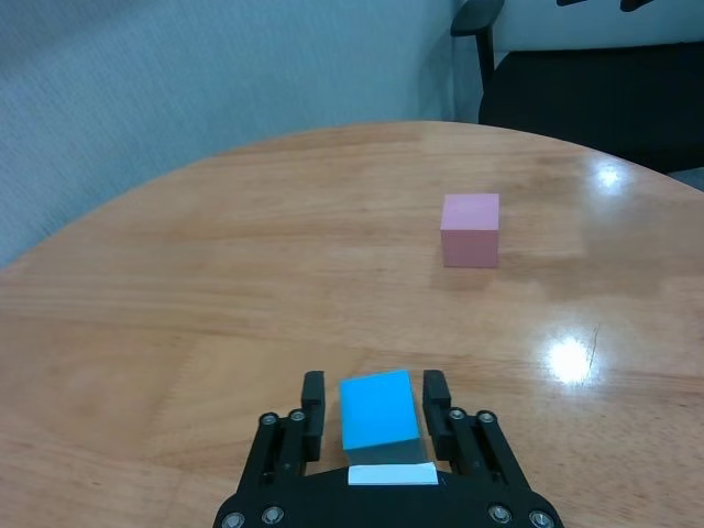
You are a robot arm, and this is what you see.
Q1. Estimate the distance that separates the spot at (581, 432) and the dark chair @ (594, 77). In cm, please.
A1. Around 104.6 cm

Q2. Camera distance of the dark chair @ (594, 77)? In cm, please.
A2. Around 96.9 cm

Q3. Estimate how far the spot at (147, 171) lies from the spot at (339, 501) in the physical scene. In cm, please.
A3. Around 45.2 cm

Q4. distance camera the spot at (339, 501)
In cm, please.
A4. Around 9.9 cm

